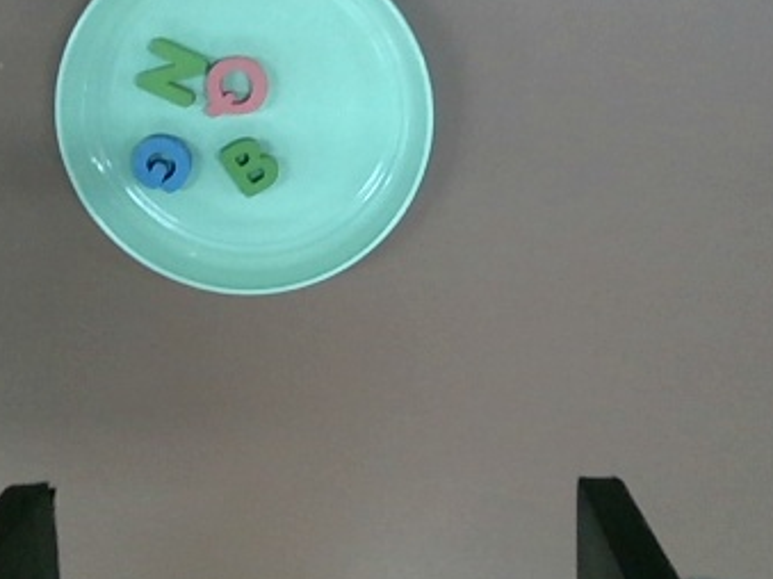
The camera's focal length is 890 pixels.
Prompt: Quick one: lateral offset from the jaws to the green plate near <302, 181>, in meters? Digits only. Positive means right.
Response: -0.03

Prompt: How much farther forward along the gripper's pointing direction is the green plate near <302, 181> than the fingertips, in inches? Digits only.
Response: 13

